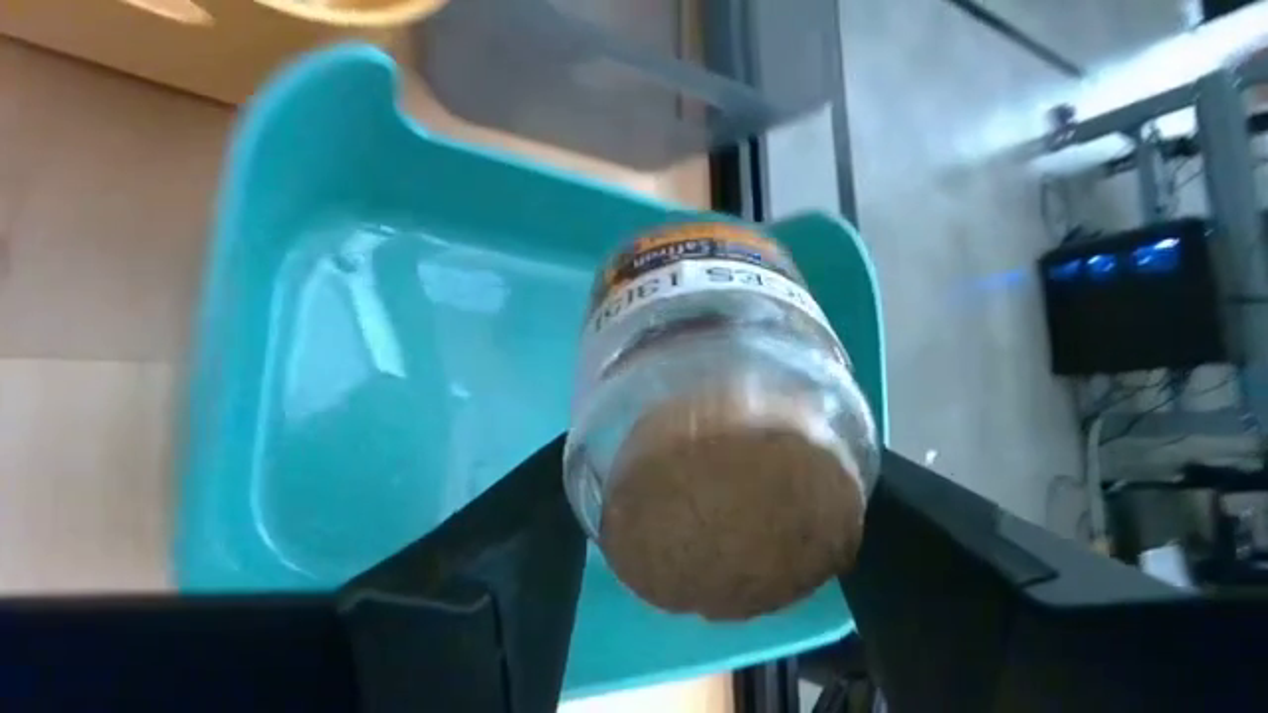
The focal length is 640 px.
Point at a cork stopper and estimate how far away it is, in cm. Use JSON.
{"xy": [734, 504], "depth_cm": 7.1}
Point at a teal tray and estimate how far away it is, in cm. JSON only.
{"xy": [411, 246], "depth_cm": 22.6}
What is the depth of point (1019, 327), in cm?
219.0
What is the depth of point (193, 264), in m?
0.192
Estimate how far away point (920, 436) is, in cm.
177.1
